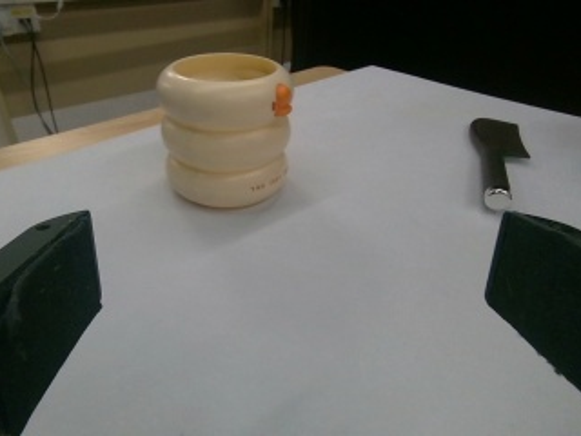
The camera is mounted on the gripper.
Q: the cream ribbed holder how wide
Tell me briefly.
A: About 9.7 centimetres.
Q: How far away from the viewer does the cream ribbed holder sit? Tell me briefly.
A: Looks like 26.2 centimetres.
